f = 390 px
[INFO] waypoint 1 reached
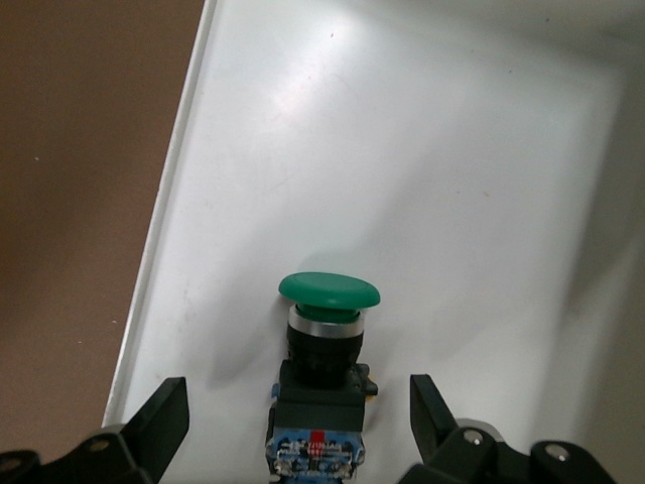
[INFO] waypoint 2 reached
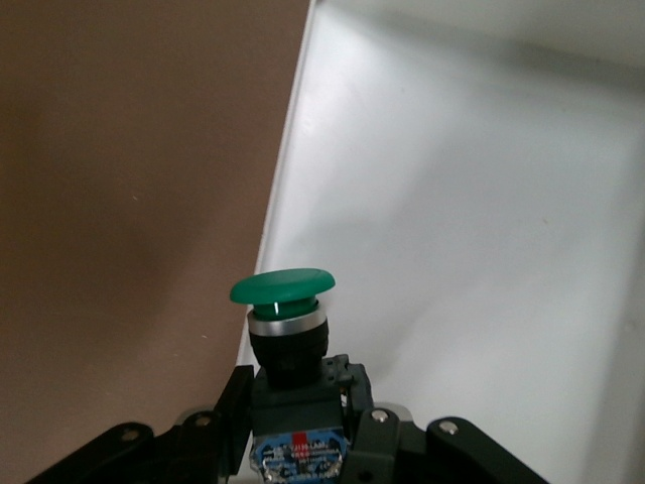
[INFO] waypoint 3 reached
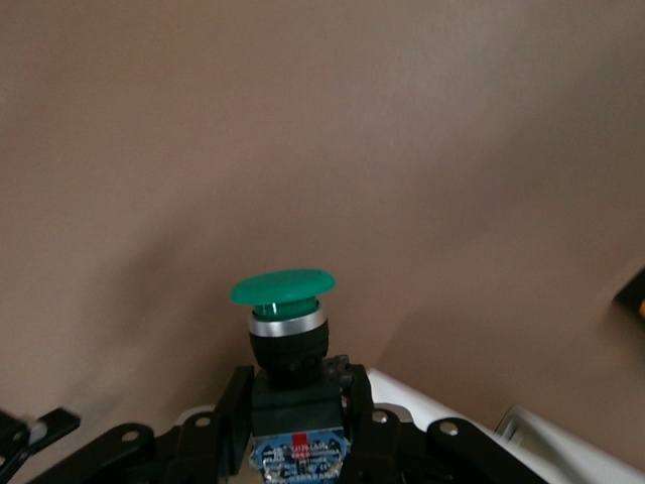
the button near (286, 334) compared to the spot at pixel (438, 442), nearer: the spot at pixel (438, 442)
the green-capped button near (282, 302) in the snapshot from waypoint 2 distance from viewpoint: 13.5 centimetres
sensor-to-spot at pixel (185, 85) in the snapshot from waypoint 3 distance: 34.9 centimetres
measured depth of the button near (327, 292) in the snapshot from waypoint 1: 14.3 centimetres
